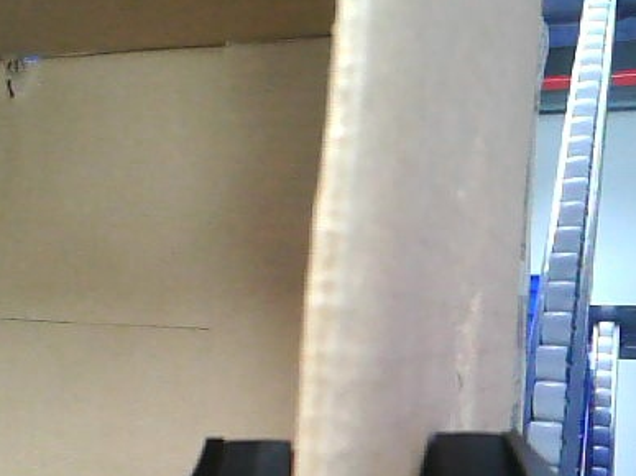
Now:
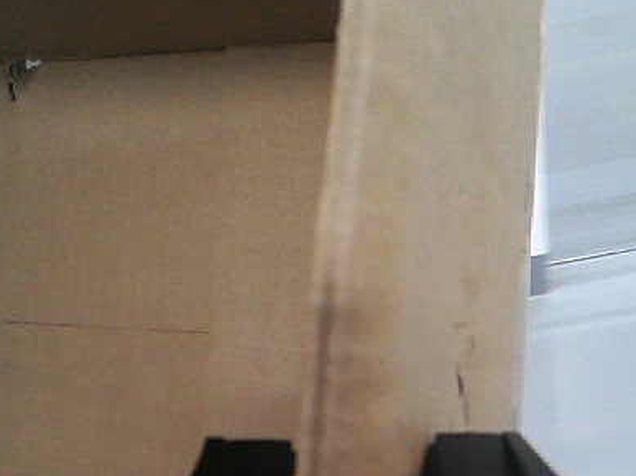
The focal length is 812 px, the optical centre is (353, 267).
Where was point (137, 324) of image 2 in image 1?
[137, 323]
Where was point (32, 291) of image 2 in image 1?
[32, 290]
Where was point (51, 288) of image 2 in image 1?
[52, 287]
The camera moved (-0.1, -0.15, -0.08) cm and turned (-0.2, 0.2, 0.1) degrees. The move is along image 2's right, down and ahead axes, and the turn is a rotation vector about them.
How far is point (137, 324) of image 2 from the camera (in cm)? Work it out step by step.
Same point in image 1: (137, 323)
Lens distortion: small
With the camera's turn undone = (137, 323) rotated by (0.2, -0.2, -0.1) degrees = (134, 321)
Disparity in x = 134 − 137 = -3 px, too small to triangulate
Depth by eye ≈ 37.8 cm
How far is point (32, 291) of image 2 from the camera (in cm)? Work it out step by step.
Same point in image 1: (32, 290)
Lens distortion: small
With the camera's turn undone = (32, 290) rotated by (0.2, -0.2, -0.1) degrees = (29, 288)
Disparity in x = 29 − 32 = -3 px, too small to triangulate
Depth by eye ≈ 39.8 cm
